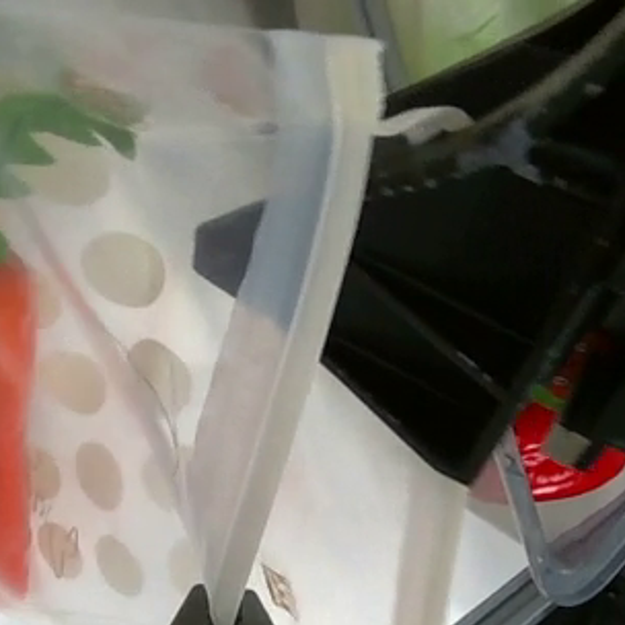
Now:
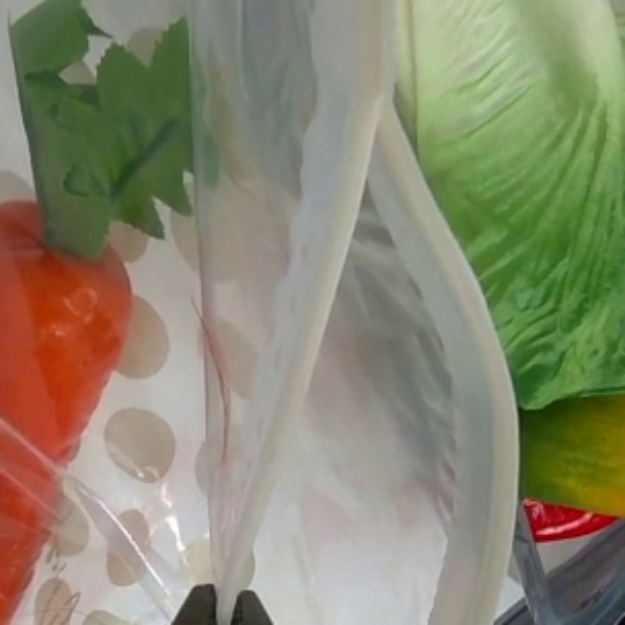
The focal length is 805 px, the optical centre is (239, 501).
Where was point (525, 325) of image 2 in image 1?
hidden
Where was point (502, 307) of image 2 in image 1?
hidden
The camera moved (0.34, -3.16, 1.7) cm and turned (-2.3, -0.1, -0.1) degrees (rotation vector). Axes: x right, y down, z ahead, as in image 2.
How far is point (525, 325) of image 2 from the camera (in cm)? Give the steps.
Same point in image 1: hidden, so can't triangulate
Depth by eye ~ 22.6 cm
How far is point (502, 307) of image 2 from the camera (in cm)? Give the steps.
Same point in image 1: hidden, so can't triangulate
Depth by eye ~ 22.2 cm
